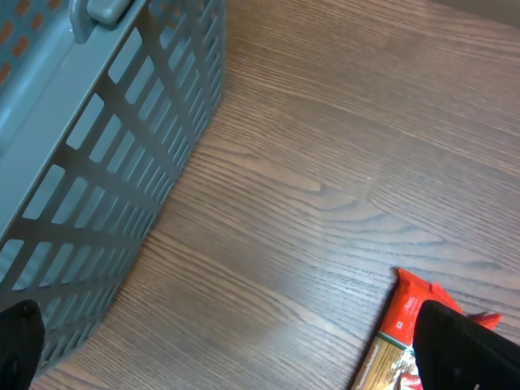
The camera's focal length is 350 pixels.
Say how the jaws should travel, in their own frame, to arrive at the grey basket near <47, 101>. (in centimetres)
It's 5.9 centimetres to the left, 4.9 centimetres up and 4.9 centimetres forward in the gripper's frame.
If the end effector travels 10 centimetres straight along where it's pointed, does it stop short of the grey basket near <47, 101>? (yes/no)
No.
